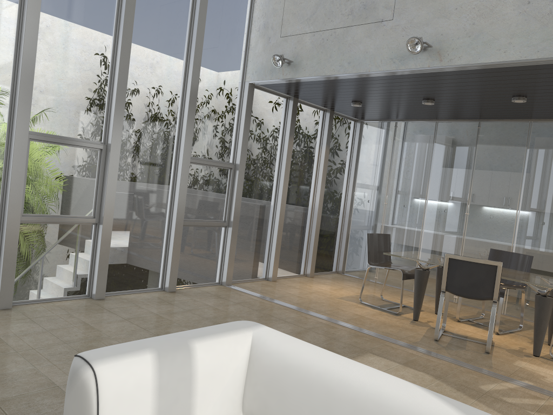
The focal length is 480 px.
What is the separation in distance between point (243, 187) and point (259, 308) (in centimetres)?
181

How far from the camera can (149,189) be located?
5.43 m

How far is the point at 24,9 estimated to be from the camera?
4.21 meters

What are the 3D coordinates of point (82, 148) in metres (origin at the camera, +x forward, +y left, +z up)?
(4.80, 1.95, 0.59)

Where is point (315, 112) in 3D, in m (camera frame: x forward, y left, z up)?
(7.50, -0.61, 1.49)

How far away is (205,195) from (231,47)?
6.25ft

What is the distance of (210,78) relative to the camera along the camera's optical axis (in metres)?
5.89

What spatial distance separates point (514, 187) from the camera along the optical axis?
261 inches

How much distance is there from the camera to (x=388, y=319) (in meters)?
5.64

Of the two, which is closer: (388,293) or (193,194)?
(193,194)

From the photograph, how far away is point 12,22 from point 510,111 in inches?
223

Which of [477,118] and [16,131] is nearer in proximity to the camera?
[16,131]

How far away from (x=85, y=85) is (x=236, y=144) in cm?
211

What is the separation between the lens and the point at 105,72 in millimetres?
4890

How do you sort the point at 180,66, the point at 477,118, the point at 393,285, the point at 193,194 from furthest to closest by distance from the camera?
the point at 393,285 > the point at 477,118 > the point at 193,194 > the point at 180,66

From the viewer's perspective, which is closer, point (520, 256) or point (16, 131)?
point (16, 131)

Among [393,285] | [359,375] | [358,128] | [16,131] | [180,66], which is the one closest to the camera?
[359,375]

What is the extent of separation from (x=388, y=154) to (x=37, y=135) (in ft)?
17.5

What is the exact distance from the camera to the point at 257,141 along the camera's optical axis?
21.7ft

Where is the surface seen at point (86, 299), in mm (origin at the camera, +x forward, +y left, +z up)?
(4965, 1973, -949)

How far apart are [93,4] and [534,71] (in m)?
4.22

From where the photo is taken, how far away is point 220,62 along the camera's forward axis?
597cm

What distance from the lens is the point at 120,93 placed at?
16.1 feet
